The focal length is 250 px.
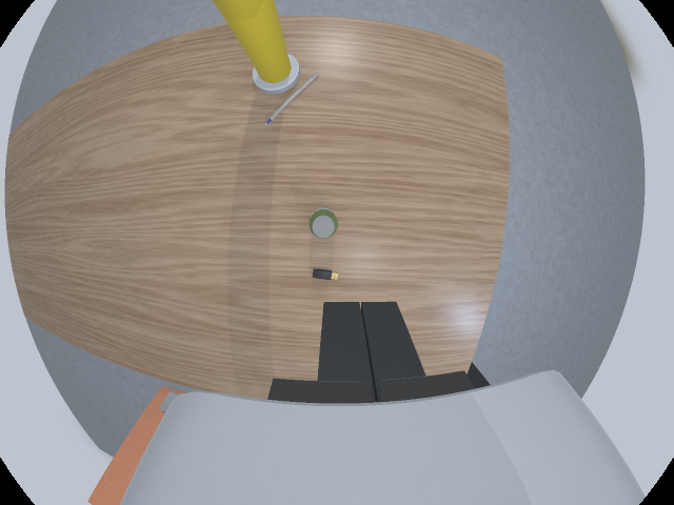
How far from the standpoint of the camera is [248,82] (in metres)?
0.372

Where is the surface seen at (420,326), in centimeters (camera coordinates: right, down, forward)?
(18.6, 16.5, 50.6)

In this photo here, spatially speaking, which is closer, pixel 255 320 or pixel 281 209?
pixel 281 209

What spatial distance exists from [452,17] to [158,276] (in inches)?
84.50

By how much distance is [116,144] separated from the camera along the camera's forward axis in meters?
0.371

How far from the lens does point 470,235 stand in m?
0.464

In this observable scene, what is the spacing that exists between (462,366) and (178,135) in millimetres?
868

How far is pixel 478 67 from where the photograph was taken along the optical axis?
0.377 metres

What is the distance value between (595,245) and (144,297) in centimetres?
319.4

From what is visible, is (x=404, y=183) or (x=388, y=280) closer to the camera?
(x=404, y=183)

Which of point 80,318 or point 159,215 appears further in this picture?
point 80,318

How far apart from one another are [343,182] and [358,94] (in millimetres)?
176

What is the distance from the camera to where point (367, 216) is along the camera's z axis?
0.445 m

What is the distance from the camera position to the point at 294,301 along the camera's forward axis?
0.476 m

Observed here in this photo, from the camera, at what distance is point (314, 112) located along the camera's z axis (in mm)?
396

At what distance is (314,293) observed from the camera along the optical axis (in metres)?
0.474

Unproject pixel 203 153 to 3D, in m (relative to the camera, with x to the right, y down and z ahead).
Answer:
(-0.258, -0.193, 0.400)
